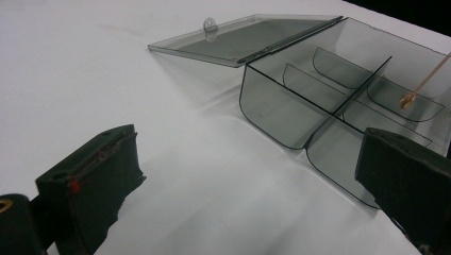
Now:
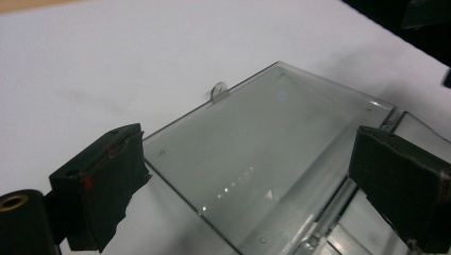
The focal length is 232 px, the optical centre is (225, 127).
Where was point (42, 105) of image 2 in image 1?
[86, 31]
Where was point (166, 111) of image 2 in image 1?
[171, 34]
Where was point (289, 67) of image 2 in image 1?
[266, 17]
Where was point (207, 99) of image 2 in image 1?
[201, 28]
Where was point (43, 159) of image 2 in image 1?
[88, 52]
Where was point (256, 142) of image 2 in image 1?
[238, 49]
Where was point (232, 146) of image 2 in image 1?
[219, 50]
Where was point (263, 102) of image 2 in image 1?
[244, 32]
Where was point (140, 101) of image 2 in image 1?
[152, 30]
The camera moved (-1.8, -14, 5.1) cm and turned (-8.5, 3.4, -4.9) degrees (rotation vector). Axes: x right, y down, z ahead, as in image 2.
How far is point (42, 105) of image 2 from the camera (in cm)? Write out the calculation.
Match in image 1: (86, 31)
Lens distortion: small
Corrected for the turn = (86, 31) rotated by (8.5, -3.4, 4.9) degrees = (65, -31)
Disparity in y = -31 - 105 = -136 px
Pixels from centre = -31 - 127 = -158 px
Depth = (focal length * move down - pixels from centre * move ahead) / disparity = (232 * (-14) - (-158) * 5.1) / (-136) = (-3248 - (-805.8)) / (-136) = -2442.2 / (-136) = 18.0 cm
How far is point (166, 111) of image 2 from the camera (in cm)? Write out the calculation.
Match in image 1: (171, 34)
Lens distortion: small
Corrected for the turn = (171, 34) rotated by (8.5, -3.4, 4.9) degrees = (162, -16)
Disparity in y = -16 - 111 = -127 px
Pixels from centre = -16 - 127 = -143 px
Depth = (focal length * move down - pixels from centre * move ahead) / disparity = (232 * (-14) - (-143) * 5.1) / (-127) = (-3248 - (-729.3)) / (-127) = -2518.7 / (-127) = 19.8 cm
